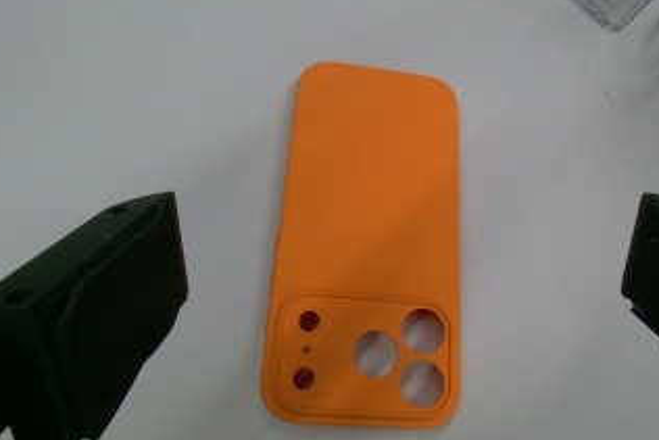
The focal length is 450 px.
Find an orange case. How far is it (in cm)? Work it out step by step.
Location: (368, 238)
Edges: (359, 425), (372, 68)
Size in the image = sqrt((372 - 359)^2 + (425 - 68)^2) = 357 px
Real size: about 15.1 cm
Depth = focal length * real size / size in the image = 450 * 15.1 / 357 = 19.0 cm
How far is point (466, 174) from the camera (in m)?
0.216
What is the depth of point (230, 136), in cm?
20.2
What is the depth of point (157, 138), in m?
0.196
